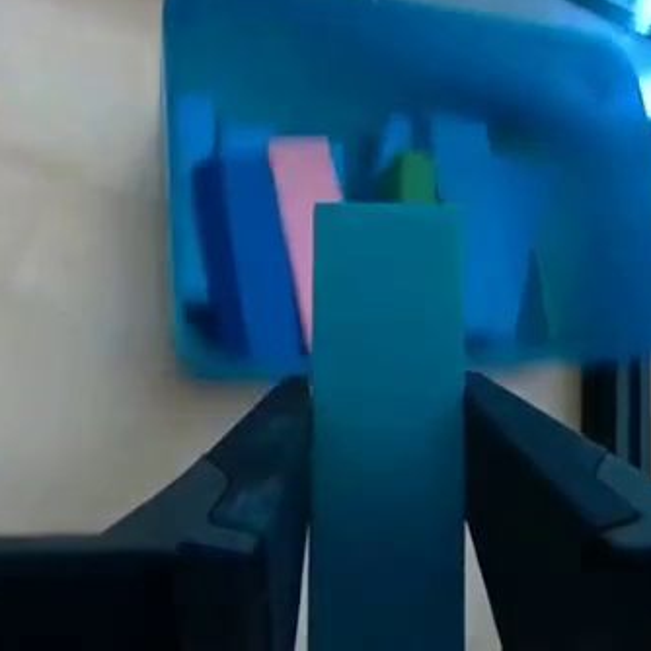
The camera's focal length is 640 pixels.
Prompt: Next: overall length of the blue block at pixel x=238, y=209. Roughly is fine.
Response: About 7 cm.

Prompt: For a two-finger grasp, how wide is the blue block at pixel x=238, y=209? Roughly is fine.
Response: About 3 cm.

Prompt: Estimate depth: the pink bar at pixel x=303, y=166. Roughly is fine.
Response: About 23 cm.

Prompt: please estimate depth for the blue tray at pixel x=306, y=57
Roughly is fine.
Response: About 23 cm.

Prompt: If you measured straight from the blue block at pixel x=238, y=209 to the blue tray at pixel x=306, y=57 with a ruler, what would you get? Roughly is fine.
Response: About 7 cm.

